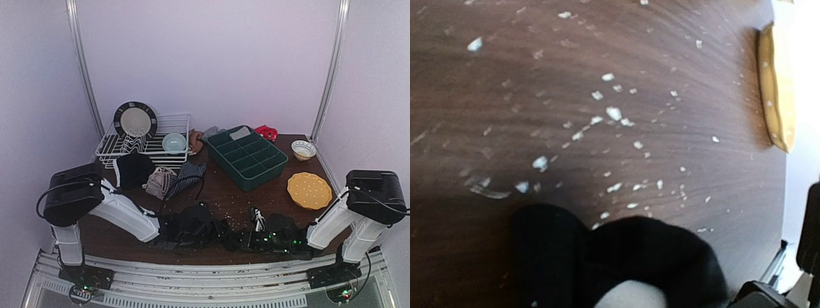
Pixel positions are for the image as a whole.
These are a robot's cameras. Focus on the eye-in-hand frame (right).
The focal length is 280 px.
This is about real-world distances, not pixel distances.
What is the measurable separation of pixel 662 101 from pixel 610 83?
0.038 meters

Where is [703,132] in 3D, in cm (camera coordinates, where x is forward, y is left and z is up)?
(17.4, -5.8, 1.5)

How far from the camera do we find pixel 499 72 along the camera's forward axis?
0.249ft

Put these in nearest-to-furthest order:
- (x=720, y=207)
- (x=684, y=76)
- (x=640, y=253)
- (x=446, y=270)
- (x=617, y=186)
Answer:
1. (x=446, y=270)
2. (x=640, y=253)
3. (x=617, y=186)
4. (x=684, y=76)
5. (x=720, y=207)

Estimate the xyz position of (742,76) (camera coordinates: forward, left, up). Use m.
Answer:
(0.245, -0.124, 0.077)

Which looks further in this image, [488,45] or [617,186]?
[617,186]

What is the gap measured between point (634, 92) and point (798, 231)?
0.577m

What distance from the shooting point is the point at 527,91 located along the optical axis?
0.083 meters

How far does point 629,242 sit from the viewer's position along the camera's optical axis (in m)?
0.085

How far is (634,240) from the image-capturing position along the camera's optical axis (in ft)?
0.279

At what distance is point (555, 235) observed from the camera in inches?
3.24

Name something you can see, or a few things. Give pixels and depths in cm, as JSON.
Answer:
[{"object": "black underwear", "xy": [628, 276], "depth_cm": 7.9}]

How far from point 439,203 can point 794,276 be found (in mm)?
688

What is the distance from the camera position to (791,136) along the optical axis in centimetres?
38.0

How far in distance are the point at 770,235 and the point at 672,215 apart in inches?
12.26

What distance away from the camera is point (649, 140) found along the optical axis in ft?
0.425

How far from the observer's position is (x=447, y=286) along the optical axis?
0.062m

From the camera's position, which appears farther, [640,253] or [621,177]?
[621,177]
